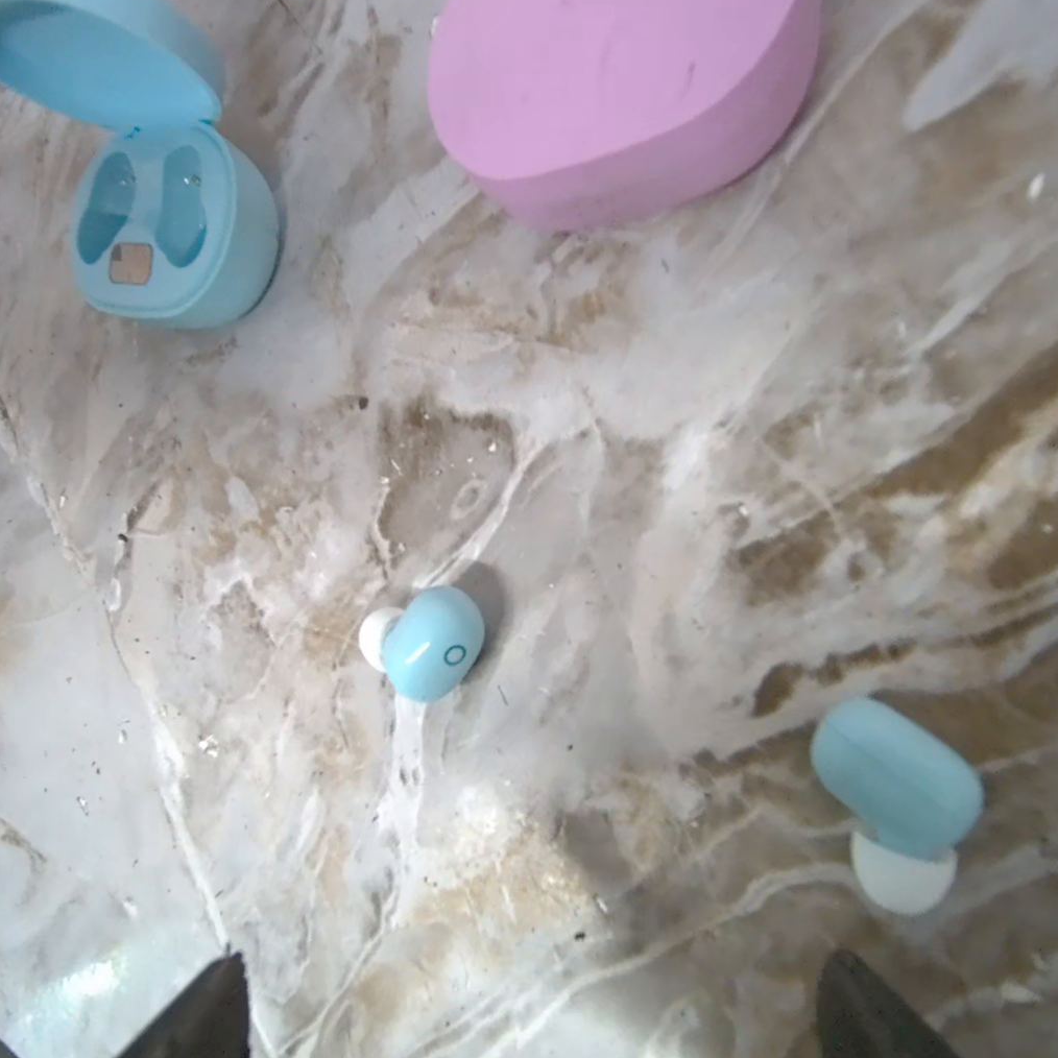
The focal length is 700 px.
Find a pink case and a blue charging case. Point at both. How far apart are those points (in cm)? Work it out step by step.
Pink case: pixel (615, 89), depth ≈ 9.8 cm
Blue charging case: pixel (79, 41), depth ≈ 13.9 cm
Gap across the image ≈ 10.7 cm
Depth gap = 13.9 - 9.8 = 4.1 cm
Distance = √(gap across the image² + depth gap²) = √(10.7² + 4.1²) = 11.5 cm
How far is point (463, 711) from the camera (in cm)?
13.8
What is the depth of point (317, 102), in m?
0.159
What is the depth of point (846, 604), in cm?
10.7
